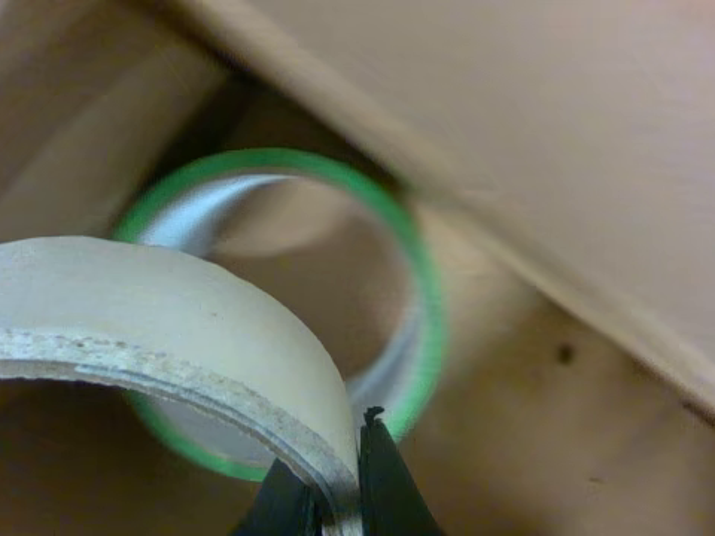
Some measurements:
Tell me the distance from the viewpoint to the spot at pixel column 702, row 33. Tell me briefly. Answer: Roughly 0.151 m from the viewpoint.
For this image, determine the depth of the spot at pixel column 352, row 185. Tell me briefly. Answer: About 0.167 m from the camera.
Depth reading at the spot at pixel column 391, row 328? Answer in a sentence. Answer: I'd say 0.175 m.
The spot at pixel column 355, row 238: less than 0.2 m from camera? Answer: Yes.
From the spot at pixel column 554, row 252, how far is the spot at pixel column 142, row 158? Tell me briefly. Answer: 0.149 m
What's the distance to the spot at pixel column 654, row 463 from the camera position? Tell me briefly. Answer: Roughly 0.176 m from the viewpoint.
